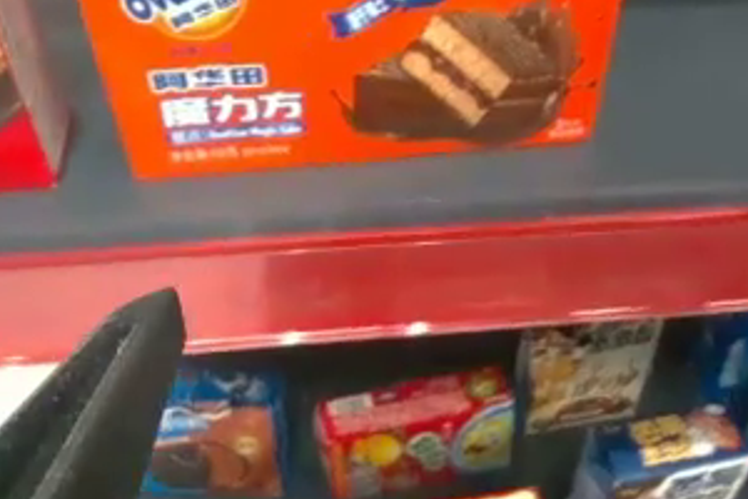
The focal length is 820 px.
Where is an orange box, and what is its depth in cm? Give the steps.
Location: (317, 38)
Edges: (93, 44), (609, 44)
Size in pixels = 609 - 93 = 516 px
Real size ≈ 17.2 cm
Distance from the camera = focal length · real size / size in pixels = 820 · 17.2 / 516 = 27.3 cm
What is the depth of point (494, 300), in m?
0.310
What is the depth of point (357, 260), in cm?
29.2
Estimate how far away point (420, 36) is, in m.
0.272
